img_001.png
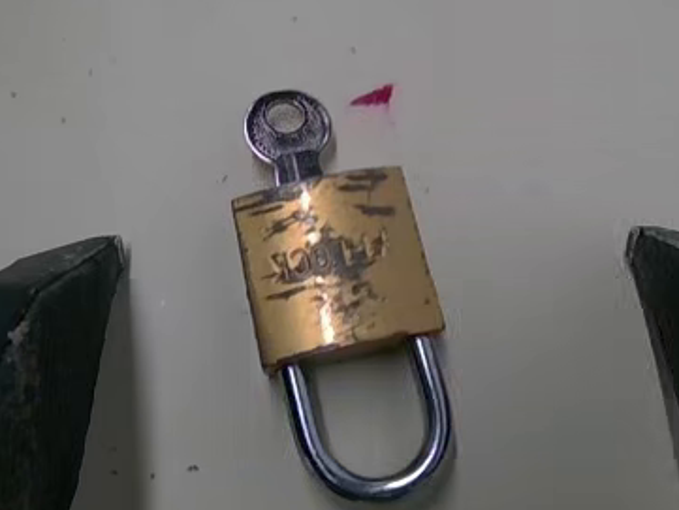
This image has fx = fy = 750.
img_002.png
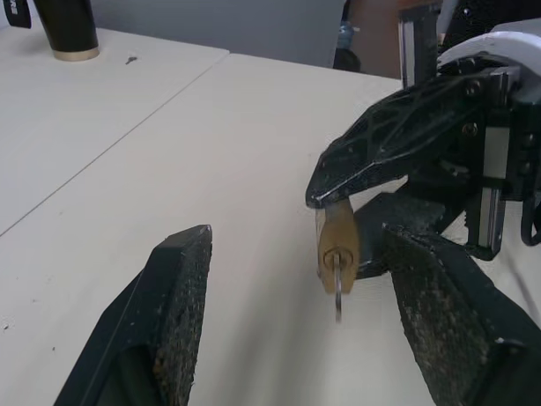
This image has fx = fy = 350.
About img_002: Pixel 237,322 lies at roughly 200 millimetres from the camera.
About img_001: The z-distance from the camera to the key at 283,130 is 108 millimetres.
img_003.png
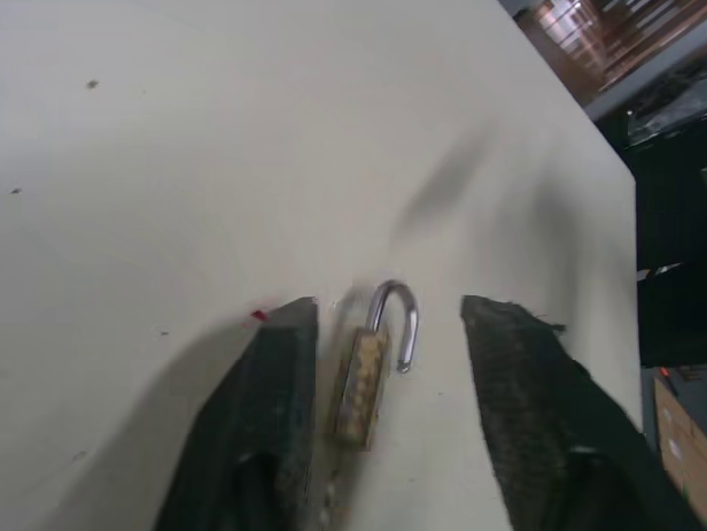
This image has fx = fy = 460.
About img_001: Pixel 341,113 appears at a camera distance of 112 millimetres.
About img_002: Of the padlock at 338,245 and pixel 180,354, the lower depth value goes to pixel 180,354.
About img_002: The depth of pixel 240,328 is 197 millimetres.
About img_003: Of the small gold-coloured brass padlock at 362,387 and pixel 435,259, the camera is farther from pixel 435,259.
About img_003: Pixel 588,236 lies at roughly 306 millimetres from the camera.
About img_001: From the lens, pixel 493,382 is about 100 millimetres away.
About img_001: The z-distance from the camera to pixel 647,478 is 97 millimetres.
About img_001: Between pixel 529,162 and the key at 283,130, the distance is 37 millimetres.
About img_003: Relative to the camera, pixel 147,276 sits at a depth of 102 millimetres.
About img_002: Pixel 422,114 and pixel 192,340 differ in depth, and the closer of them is pixel 192,340.
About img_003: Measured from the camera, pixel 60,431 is 80 millimetres away.
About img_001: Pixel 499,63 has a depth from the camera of 116 millimetres.
